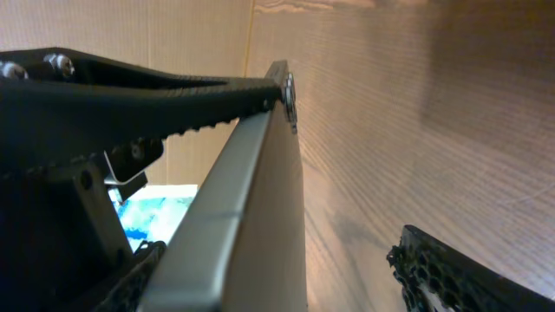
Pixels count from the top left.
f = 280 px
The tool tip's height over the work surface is 13 centimetres.
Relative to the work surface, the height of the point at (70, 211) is 20 centimetres.
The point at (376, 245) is 0 centimetres above the work surface.
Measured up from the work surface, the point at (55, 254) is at 21 centimetres.
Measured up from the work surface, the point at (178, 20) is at 16 centimetres.
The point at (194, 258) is 16 centimetres above the work surface.
